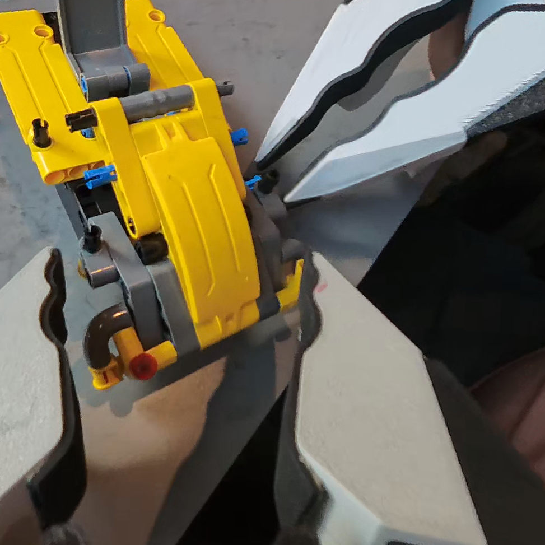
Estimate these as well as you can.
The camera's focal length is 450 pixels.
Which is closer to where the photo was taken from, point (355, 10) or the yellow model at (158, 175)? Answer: yellow model at (158, 175)
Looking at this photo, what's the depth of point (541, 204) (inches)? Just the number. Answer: 29.3
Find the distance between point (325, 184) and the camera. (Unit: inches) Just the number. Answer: 7.1
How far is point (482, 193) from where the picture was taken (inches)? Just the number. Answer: 32.1
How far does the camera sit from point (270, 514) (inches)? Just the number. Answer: 5.9
